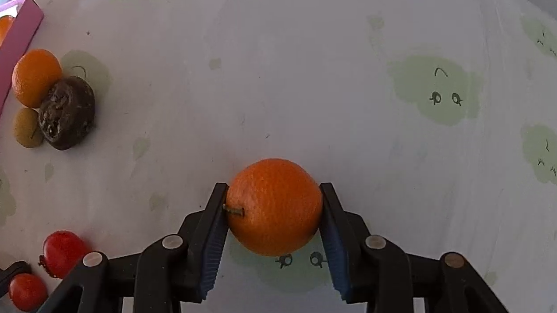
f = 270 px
Input: The red tomato near [63, 249] doesn't move. Which way, right or left, does the orange near [279, 197] need to travel in the image to reach it?
Output: Left
Input: Camera stays still; the dark wrinkled fruit near [65, 119] moves. Right or left to be horizontally centred?
Output: Right
Input: In the wrist camera image, which vertical direction is the dark wrinkled fruit near [65, 119] from the red tomato near [63, 249]? Reply with down or up.
Output: Up
Input: In the picture, does the path from the orange near [279, 197] to the red tomato near [63, 249] go down or up?
Output: Down
Input: Is the orange near [279, 197] skinnier than 2.5 cm?
Output: No
